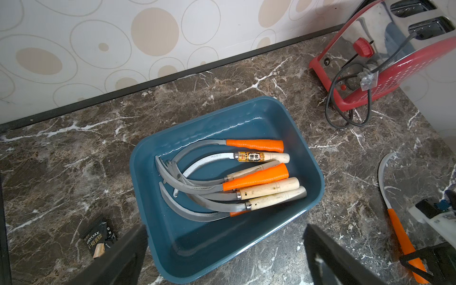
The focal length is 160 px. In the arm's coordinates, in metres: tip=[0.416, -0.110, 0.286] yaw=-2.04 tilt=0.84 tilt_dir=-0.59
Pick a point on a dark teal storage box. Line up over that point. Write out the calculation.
Dark teal storage box: at (190, 246)
Going straight down, the gripper lands at: (210, 214)
Error right in the image ~ -0.039 m
Error up in the image ~ -0.057 m
Image right, in the arm's axes = (cos(yaw), sin(yaw)) = (cos(-2.04), sin(-2.04)) = (-0.452, -0.892)
Image up, in the arm's axes = (-sin(yaw), cos(yaw)) = (0.892, -0.452)
Move = error right * image right + error up * image up = -0.039 * (-0.452, -0.892) + (-0.057) * (0.892, -0.452) = (-0.033, 0.061) m
Goal = tip + move = (0.416, -0.110) + (-0.033, 0.061) = (0.383, -0.049) m
Distance to move = sqrt((-0.033)**2 + 0.061**2) = 0.069 m
Lined up to begin with (within 0.02 m)? 0.069 >= 0.02, so no
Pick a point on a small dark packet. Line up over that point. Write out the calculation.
Small dark packet: at (98, 236)
Going straight down, the gripper lands at: (210, 214)
Error right in the image ~ -0.205 m
Error up in the image ~ -0.034 m
Image right, in the arm's axes = (cos(yaw), sin(yaw)) = (cos(-2.04), sin(-2.04)) = (-0.452, -0.892)
Image up, in the arm's axes = (-sin(yaw), cos(yaw)) = (0.892, -0.452)
Move = error right * image right + error up * image up = -0.205 * (-0.452, -0.892) + (-0.034) * (0.892, -0.452) = (0.062, 0.198) m
Goal = tip + move = (0.416, -0.110) + (0.062, 0.198) = (0.478, 0.088) m
Distance to move = sqrt(0.062**2 + 0.198**2) = 0.207 m
Lined up to begin with (within 0.02 m)? 0.207 >= 0.02, so no
